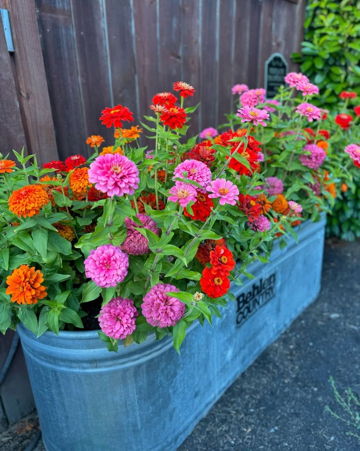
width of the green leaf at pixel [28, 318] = 33mm.
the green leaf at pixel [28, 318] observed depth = 1188mm.
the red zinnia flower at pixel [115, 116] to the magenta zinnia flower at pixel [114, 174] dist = 231mm.
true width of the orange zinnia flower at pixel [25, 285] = 81mm.
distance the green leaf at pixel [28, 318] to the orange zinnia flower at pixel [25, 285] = 104mm.
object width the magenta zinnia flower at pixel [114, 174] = 90mm.
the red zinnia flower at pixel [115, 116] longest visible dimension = 71mm.
